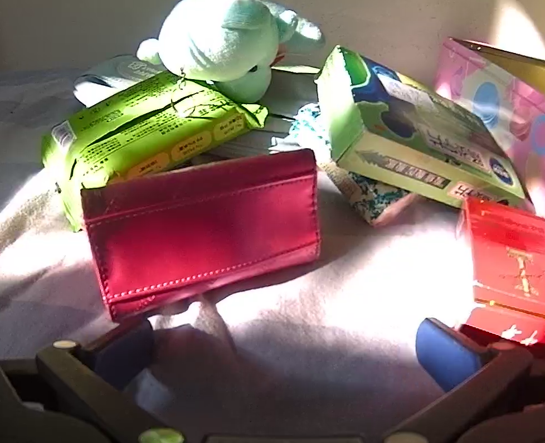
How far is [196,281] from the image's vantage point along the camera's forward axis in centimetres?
16.3

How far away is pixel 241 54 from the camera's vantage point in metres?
0.213

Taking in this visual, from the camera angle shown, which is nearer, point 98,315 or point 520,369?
point 520,369

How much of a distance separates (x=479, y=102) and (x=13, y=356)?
385mm

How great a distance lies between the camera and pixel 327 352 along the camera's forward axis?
15.5 centimetres

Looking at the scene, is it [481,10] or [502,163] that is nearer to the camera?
[502,163]

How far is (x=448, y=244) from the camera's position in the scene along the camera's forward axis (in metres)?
0.211

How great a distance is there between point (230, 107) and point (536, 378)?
0.204 metres

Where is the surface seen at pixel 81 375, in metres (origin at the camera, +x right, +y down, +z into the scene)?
(-0.041, 0.033, 0.078)

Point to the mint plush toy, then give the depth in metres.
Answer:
(226, 43), 0.205 metres

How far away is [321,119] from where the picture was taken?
0.730 ft

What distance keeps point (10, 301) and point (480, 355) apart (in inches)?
7.22

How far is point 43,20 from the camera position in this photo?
1.306 feet

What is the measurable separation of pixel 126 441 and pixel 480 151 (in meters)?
0.230

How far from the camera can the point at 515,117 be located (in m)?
0.273

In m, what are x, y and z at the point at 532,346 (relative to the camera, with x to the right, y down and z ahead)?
(0.110, 0.053, 0.146)

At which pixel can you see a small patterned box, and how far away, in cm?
(377,196), 20.8 cm

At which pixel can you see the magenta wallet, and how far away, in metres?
(204, 228), 0.160 metres

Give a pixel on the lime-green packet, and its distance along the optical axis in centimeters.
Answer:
(142, 132), 22.0 centimeters

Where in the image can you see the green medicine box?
[415,139]

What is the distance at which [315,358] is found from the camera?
0.498 ft
